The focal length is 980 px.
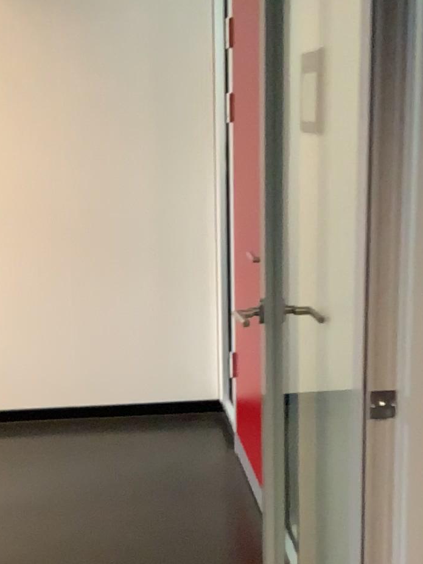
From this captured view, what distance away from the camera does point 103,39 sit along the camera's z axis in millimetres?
4669

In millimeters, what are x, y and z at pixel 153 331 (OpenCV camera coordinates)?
(-293, 253, 4950)

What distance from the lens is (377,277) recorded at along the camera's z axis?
172 centimetres

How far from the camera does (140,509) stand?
3.86 m

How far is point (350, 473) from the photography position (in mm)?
2416

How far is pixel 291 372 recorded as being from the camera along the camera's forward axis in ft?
8.95

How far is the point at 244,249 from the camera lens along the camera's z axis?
4.01 m

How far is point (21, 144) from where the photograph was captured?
185 inches

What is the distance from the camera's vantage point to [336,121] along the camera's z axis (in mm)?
2392

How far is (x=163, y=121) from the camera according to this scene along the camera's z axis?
15.7 feet

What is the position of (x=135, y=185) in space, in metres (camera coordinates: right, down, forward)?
(-0.37, -0.47, 4.82)
